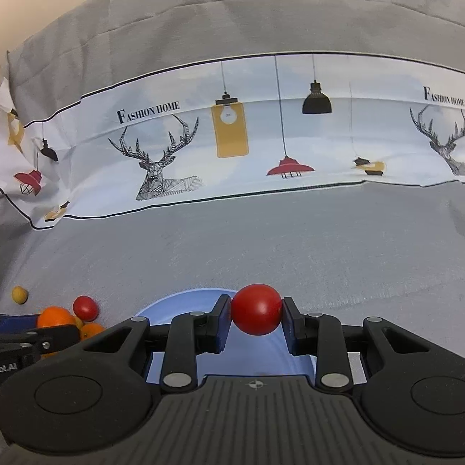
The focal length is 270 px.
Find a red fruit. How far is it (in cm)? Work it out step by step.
Location: (256, 306)
Endpoints: (255, 335), (257, 284)
Size in pixels = sqrt((257 - 255)^2 + (335 - 284)^2) = 51 px
Real size ≈ 2.7 cm
Distance from the camera = focal length * real size / size in pixels = 270 * 2.7 / 51 = 14.3 cm
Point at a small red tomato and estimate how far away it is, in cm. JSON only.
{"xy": [85, 307], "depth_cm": 27.0}
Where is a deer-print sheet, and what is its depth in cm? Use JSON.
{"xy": [284, 121], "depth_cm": 48.2}
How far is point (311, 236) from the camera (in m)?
0.345
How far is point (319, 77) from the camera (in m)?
0.431
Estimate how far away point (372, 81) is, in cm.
42.5
